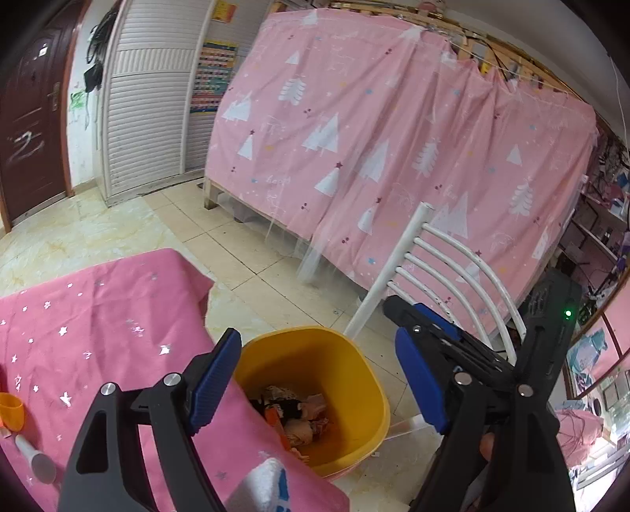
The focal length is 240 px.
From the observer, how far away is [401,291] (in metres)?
0.466

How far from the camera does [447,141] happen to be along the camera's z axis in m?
0.837

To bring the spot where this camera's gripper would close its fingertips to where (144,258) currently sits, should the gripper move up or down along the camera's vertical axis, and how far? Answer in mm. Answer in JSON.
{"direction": "up", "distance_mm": 48}

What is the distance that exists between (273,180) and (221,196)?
60.8cm

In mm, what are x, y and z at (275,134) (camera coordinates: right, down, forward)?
(-224, -728, 1163)

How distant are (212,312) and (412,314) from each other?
3.531ft

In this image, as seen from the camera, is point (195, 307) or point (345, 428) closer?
point (195, 307)

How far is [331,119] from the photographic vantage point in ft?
3.382

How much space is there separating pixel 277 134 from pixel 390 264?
1061 millimetres

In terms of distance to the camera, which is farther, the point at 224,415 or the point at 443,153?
the point at 443,153

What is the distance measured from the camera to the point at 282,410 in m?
0.420

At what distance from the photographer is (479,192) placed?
0.845 m

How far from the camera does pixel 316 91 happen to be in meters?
1.009

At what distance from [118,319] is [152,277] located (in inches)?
2.63

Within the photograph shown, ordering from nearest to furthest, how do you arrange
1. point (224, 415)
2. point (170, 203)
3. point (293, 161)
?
point (224, 415) → point (293, 161) → point (170, 203)

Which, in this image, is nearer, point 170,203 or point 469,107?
point 469,107

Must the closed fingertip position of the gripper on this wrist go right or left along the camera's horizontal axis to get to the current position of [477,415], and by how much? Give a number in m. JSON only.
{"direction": "right", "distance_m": 0.048}

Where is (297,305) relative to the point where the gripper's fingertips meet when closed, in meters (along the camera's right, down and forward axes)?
(-0.097, 0.154, 1.125)

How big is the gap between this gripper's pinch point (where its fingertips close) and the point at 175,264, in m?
0.215

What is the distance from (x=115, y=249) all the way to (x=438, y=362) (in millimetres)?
1660

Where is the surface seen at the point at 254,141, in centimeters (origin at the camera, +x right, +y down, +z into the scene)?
(-35.2, -72.8, 121.5)

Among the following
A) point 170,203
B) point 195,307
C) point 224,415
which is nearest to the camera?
point 224,415

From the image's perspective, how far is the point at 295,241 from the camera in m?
1.345

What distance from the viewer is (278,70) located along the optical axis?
101.5 cm

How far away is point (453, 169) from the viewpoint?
34.21 inches

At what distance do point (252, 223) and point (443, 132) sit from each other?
1277mm

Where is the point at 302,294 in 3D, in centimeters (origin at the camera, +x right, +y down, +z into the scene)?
(-7.9, 13.8, 132.2)
